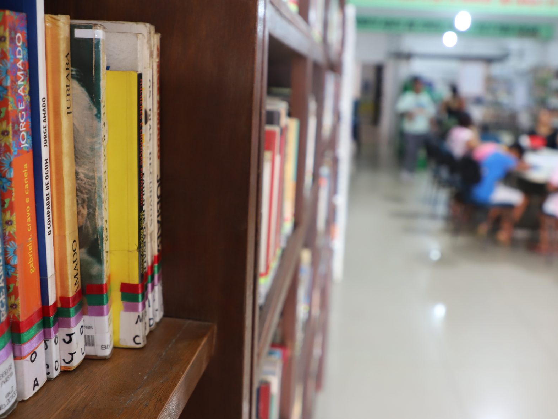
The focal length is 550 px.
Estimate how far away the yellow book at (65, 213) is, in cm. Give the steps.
Edge pixels: (56, 14), (72, 369)
True size ≈ 31.5 cm
Size in the image = √((72 - 56)² + (369 - 14)²) = 355 px
Depth = focal length × true size / size in the image = 550 × 31.5 / 355 = 48.8 cm
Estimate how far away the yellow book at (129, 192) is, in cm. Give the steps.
Edge pixels: (120, 70), (129, 347)
True size ≈ 26.8 cm
Size in the image = √((129 - 120)² + (347 - 70)²) = 277 px
Depth = focal length × true size / size in the image = 550 × 26.8 / 277 = 53.2 cm
